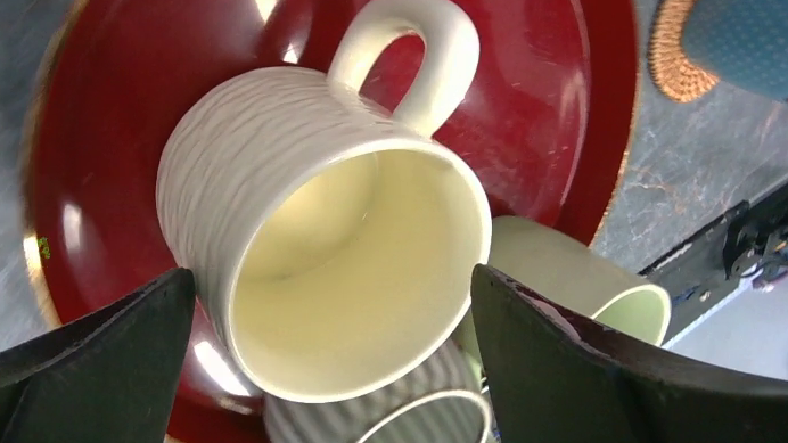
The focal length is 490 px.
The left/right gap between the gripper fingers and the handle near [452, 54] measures 0.04 m to the right.
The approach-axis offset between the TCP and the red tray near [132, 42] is 0.07 m.
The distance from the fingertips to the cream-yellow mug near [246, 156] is 0.04 m.
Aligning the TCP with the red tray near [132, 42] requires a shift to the left.
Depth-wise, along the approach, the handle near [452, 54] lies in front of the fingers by 0.04 m.
